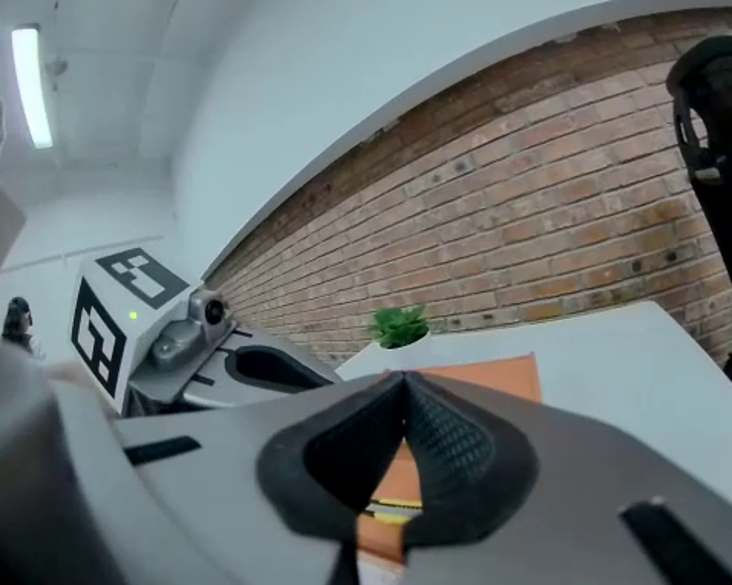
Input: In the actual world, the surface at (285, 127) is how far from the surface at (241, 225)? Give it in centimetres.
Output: ~68.6 cm
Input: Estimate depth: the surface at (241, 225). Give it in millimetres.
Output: ~1306 mm
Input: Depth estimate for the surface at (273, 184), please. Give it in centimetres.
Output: ~98.3 cm
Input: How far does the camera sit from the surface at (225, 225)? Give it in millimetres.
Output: ~1473 mm
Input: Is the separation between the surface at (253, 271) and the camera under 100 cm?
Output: No
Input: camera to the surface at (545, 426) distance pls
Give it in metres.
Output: ~0.051 m
